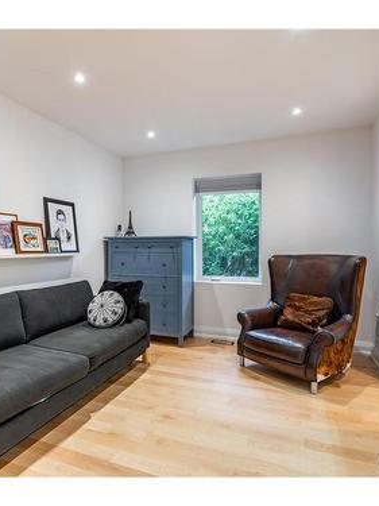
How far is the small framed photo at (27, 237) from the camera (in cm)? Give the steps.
Opposite edges: (13, 238), (45, 238)
Physical size ≈ 29.2 cm
Apparent size = 45 - 13 = 32 px
Focal length ≈ 340 px
Depth = focal length * physical size / apparent size = 340 * 29.2 / 32 = 310.2 cm
